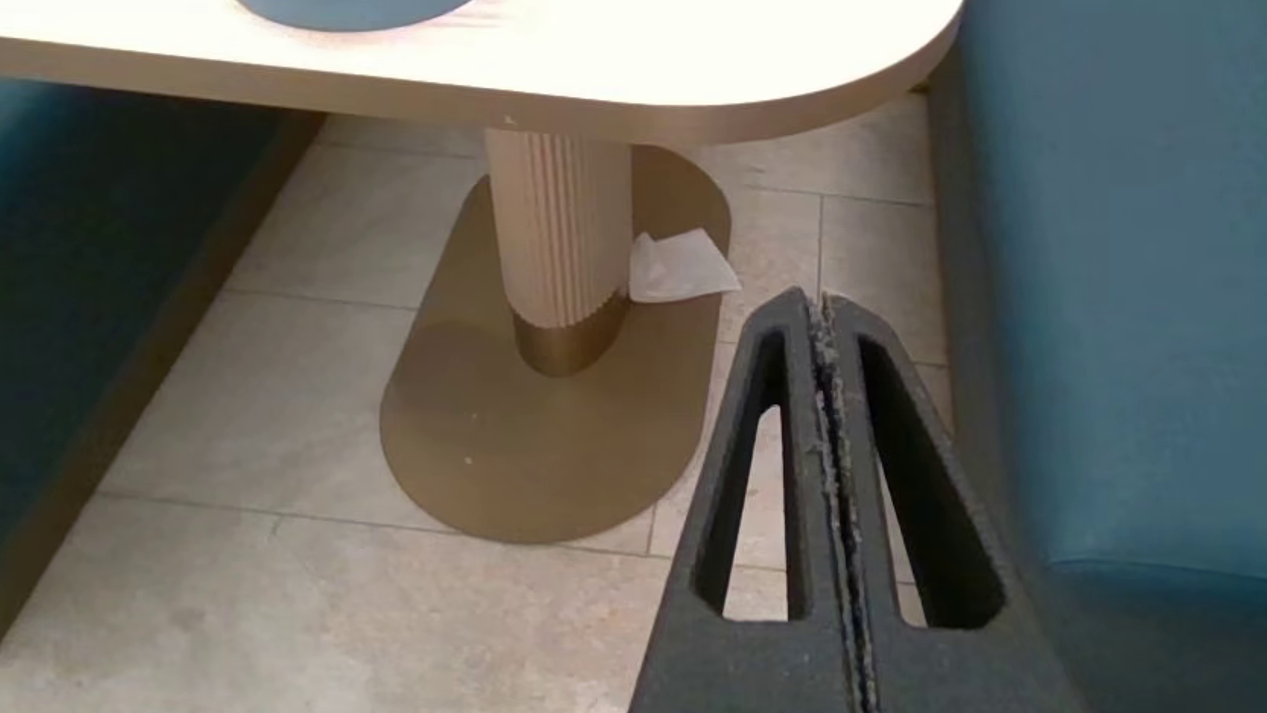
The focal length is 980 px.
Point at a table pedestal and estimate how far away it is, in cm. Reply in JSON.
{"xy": [546, 383], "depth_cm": 117.8}
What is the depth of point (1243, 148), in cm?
87.0
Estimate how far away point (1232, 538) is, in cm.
61.8
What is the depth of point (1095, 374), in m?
0.697
